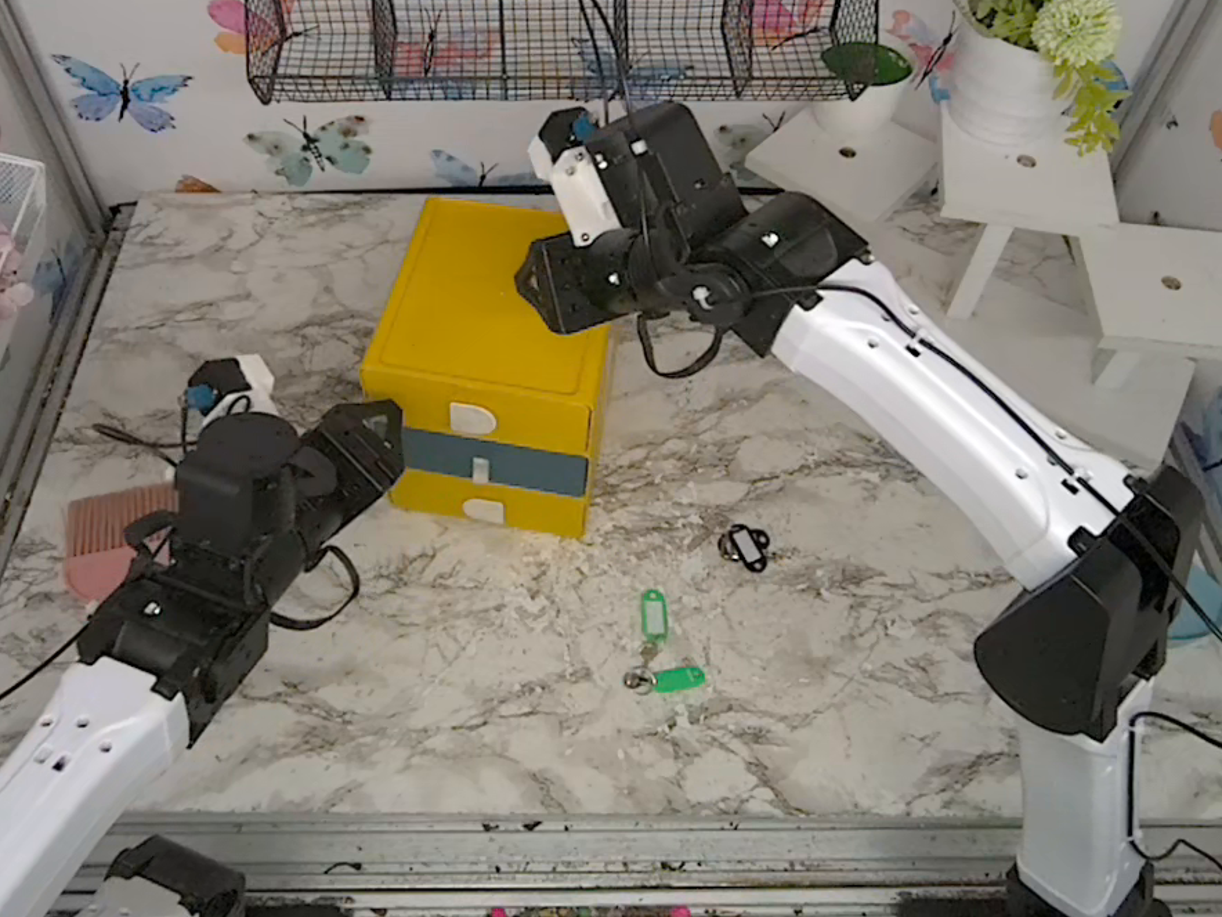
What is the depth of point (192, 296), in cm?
116.6
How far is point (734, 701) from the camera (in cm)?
87.6
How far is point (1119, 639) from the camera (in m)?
0.476
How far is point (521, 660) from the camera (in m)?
0.902
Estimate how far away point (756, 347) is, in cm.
57.8
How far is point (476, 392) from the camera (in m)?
0.822
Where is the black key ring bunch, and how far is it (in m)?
(745, 544), 0.963 m
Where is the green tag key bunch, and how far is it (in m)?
(644, 679), 0.884 m
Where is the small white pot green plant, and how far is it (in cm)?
(867, 76), 103.8 cm
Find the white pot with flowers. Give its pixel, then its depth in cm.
(1038, 54), 86.3 cm
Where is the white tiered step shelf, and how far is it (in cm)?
(1107, 324), 92.9 cm
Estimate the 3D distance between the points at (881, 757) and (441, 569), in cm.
40.3
